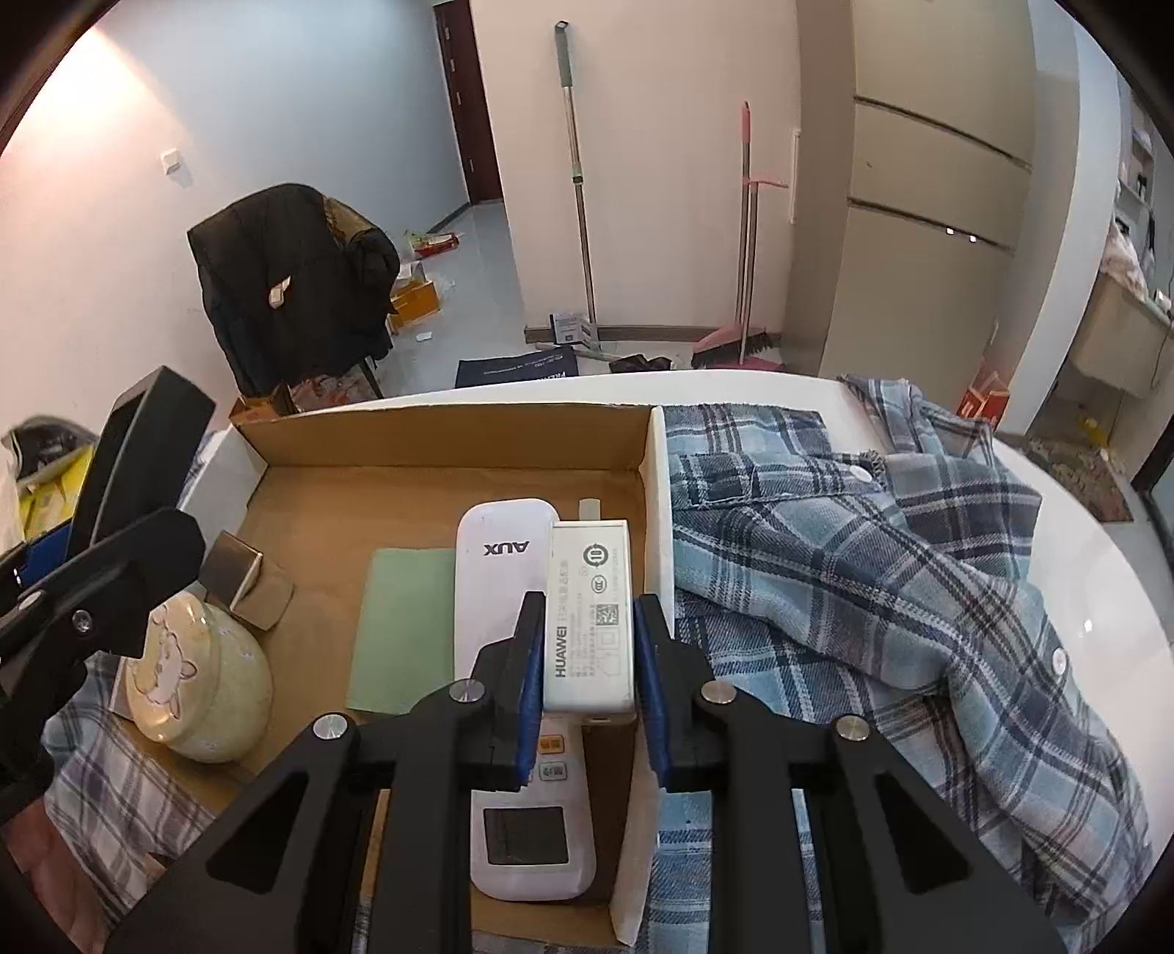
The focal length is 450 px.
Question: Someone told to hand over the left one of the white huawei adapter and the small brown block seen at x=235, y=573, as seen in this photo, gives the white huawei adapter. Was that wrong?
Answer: yes

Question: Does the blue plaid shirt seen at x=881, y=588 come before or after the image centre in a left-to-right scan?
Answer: after

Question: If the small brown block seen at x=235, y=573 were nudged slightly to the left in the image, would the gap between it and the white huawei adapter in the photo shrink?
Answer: no

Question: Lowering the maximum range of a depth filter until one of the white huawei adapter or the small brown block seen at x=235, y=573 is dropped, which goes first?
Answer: the small brown block

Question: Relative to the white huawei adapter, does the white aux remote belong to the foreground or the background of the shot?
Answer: the background

